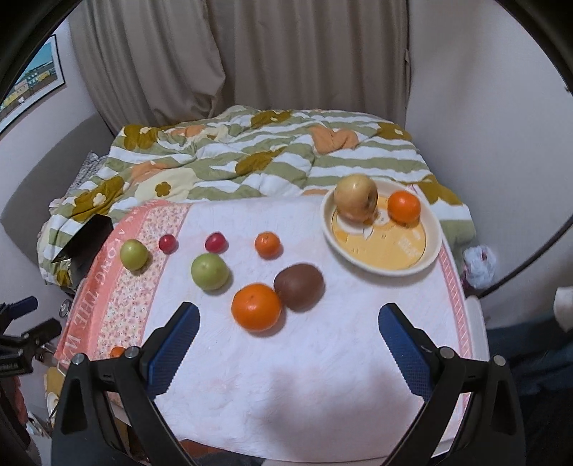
Measured point to point, the apple @ (355,197) and the kiwi @ (299,286) are 15 centimeters apart.
Of the apple @ (355,197) and the kiwi @ (299,286), the shallower in depth is the kiwi.
Of the quilt @ (251,158) and the orange @ (255,307), nearest the camera position is the orange.
The distance between the lens and the mandarin @ (404,207) is 31 centimeters.
In camera coordinates, the surface at (446,260) has a depth of 28 centimeters.
